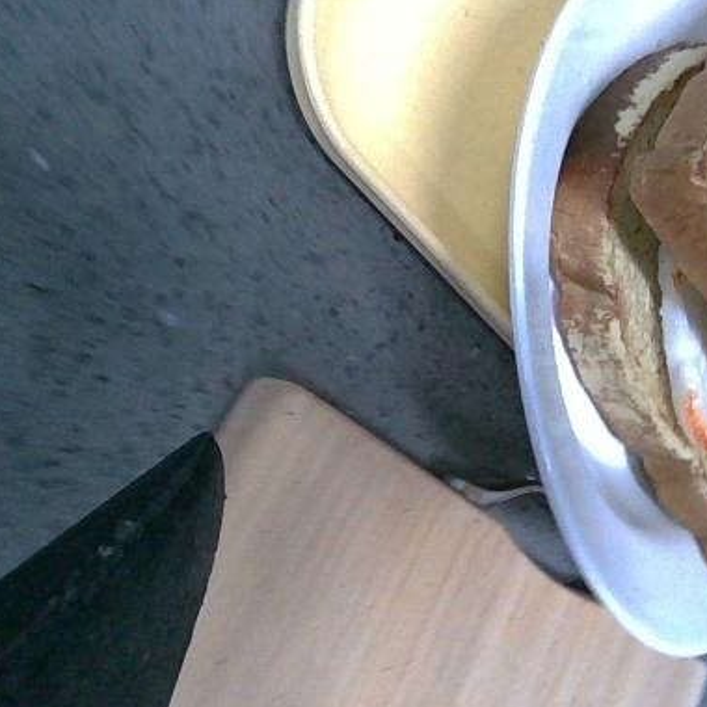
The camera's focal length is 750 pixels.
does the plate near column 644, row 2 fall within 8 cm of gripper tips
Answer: No.
